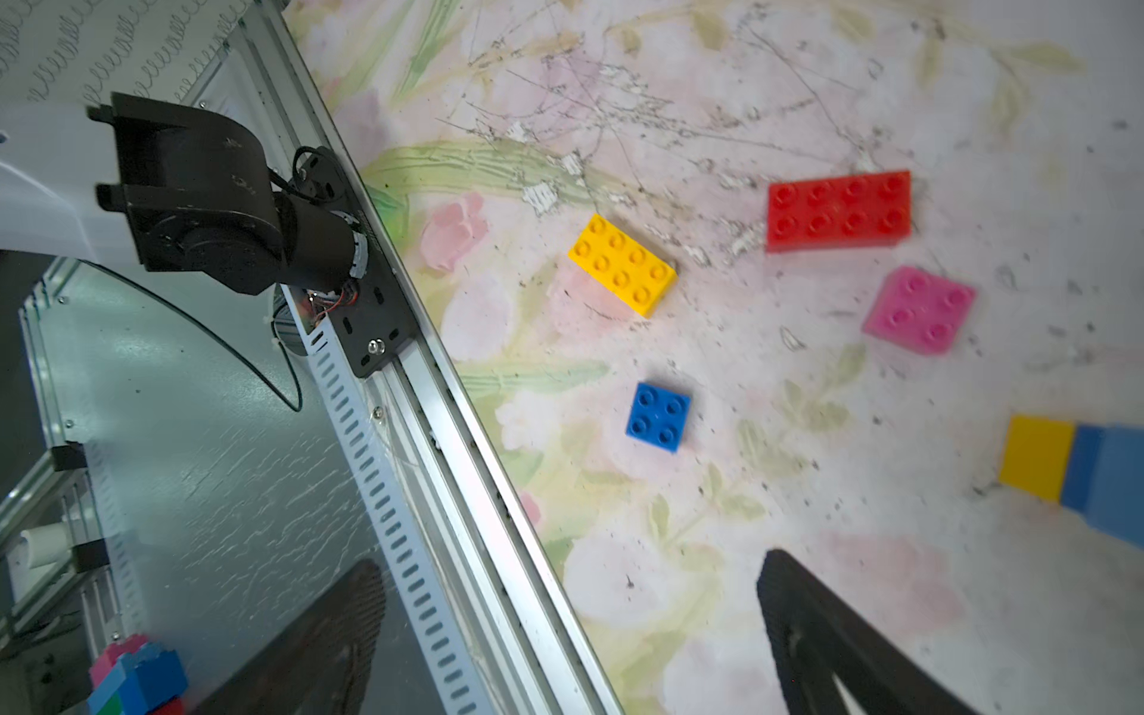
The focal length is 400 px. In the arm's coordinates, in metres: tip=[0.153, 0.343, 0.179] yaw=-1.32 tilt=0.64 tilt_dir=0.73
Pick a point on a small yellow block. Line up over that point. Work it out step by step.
Small yellow block: at (617, 261)
Going straight down, the gripper lands at: (656, 463)
Error right in the image ≈ -0.019 m
Error up in the image ≈ 0.116 m
Image right, in the arm's axes = (cos(yaw), sin(yaw)) = (cos(-1.32), sin(-1.32)) = (0.248, -0.969)
Image up, in the arm's axes = (-sin(yaw), cos(yaw)) = (0.969, 0.248)
Move = error right * image right + error up * image up = -0.019 * (0.248, -0.969) + 0.116 * (0.969, 0.248) = (0.108, 0.047) m
New position = tip + move = (0.153, 0.343) + (0.108, 0.047) = (0.261, 0.390) m
Distance to move = sqrt(0.108^2 + 0.047^2) = 0.118 m
Lined up before moving (within 0.02 m)? 0.118 >= 0.02, so no
